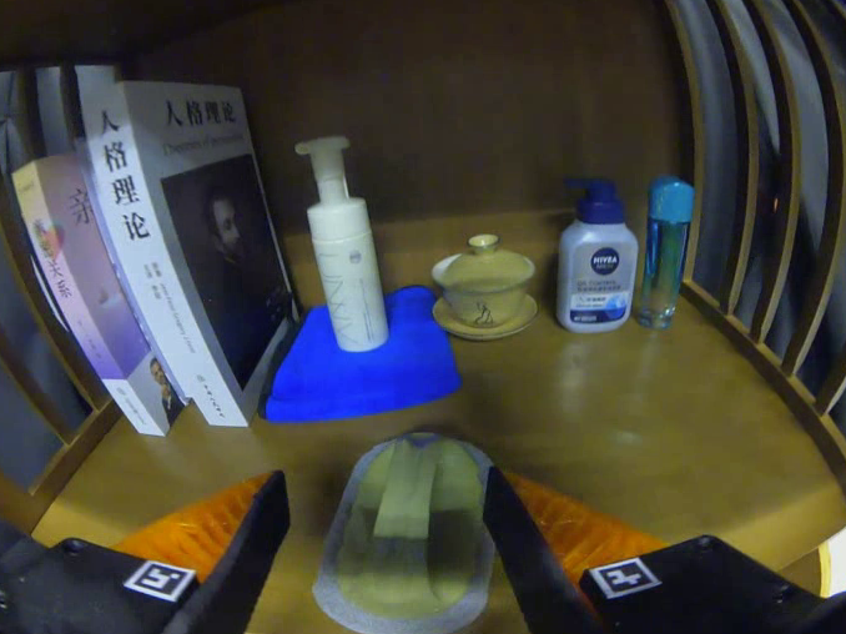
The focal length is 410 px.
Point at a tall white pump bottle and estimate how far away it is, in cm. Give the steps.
Pixel: (347, 260)
Edge pixels: (313, 251), (373, 239)
Apparent size = √((373 − 313)² + (251 − 239)²) = 61 px
True size ≈ 4.3 cm
Depth = focal length × true size ÷ apparent size = 410 × 4.3 ÷ 61 = 28.9 cm
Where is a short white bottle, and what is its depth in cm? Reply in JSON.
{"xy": [595, 260], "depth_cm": 27.0}
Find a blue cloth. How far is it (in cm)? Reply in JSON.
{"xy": [364, 372], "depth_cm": 27.1}
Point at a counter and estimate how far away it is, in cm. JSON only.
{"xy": [645, 416], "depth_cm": 21.6}
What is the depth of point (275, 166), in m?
0.34
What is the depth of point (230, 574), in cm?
7.3
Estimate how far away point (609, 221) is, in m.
0.26
